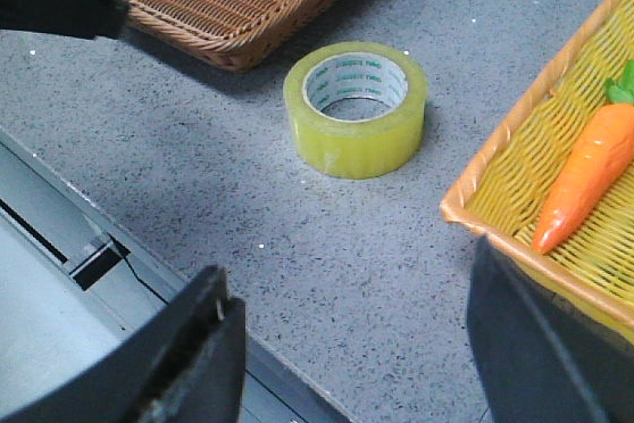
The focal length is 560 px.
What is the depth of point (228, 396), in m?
0.105
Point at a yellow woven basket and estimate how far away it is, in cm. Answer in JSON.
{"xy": [633, 266], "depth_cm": 36.3}
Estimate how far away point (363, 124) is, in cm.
40.5
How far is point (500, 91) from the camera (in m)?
0.492
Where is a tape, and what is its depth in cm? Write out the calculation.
Location: (348, 149)
Edges: (288, 110), (423, 110)
Span in pixels = 423 − 288 = 135 px
True span ≈ 10.1 cm
Distance = focal length × true span ÷ span in pixels = 560 × 10.1 ÷ 135 = 41.9 cm
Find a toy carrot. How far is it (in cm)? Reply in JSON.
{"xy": [606, 149], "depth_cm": 38.7}
